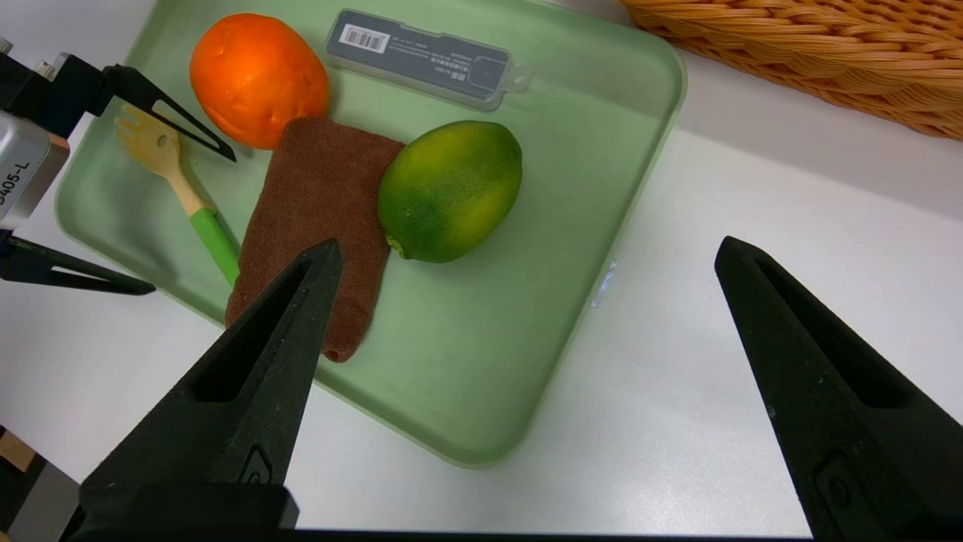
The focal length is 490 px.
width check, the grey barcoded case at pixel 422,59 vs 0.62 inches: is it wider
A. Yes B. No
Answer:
A. Yes
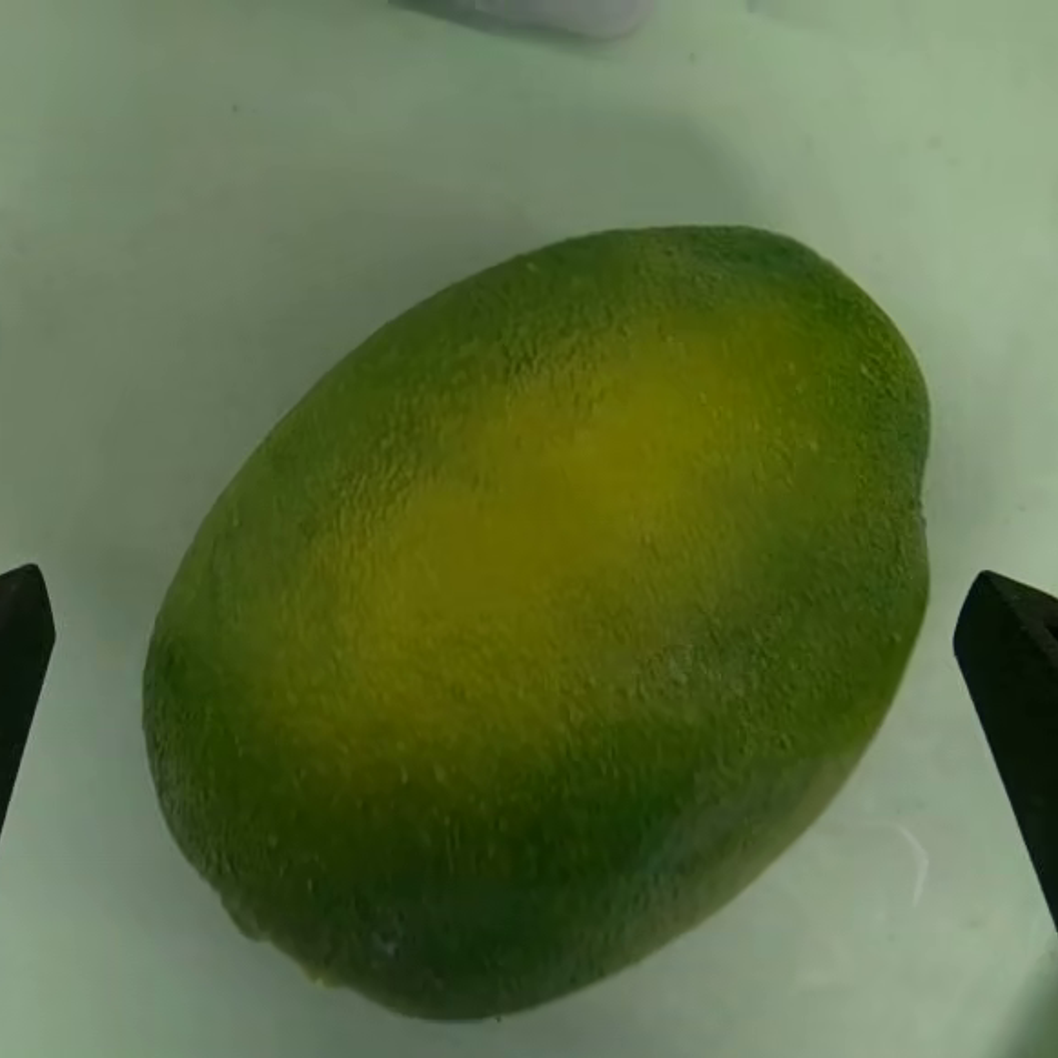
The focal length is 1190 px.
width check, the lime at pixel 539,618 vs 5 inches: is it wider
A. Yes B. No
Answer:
B. No
